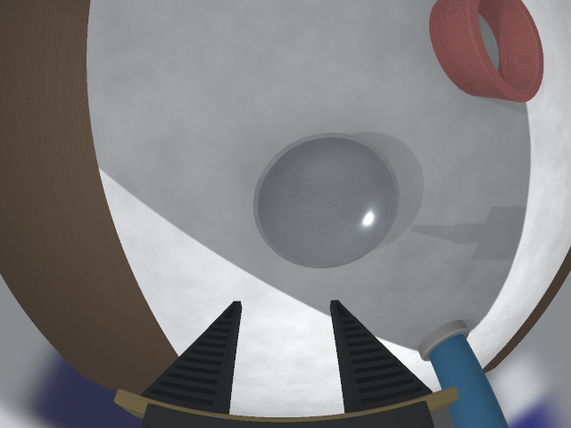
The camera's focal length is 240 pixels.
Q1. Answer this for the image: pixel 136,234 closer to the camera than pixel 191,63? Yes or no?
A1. No

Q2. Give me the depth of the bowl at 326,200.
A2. 174 millimetres

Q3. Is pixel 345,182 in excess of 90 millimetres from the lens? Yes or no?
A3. Yes

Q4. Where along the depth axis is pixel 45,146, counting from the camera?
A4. 920 millimetres

